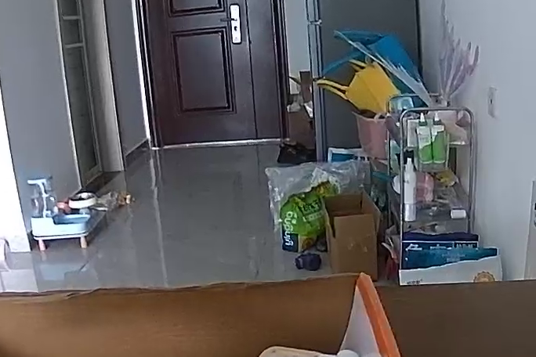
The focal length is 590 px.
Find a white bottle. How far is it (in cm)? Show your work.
Position in the image: (408, 171)
Edge pixels: (409, 153), (409, 222)
Size in pixels = 222 - 153 = 69 px
Actual size ≈ 23.4 cm
Depth = focal length · actual size / size in pixels = 590 · 23.4 / 69 = 200.1 cm
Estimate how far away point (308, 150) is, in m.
3.903
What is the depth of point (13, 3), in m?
2.583
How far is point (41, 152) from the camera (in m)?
3.001
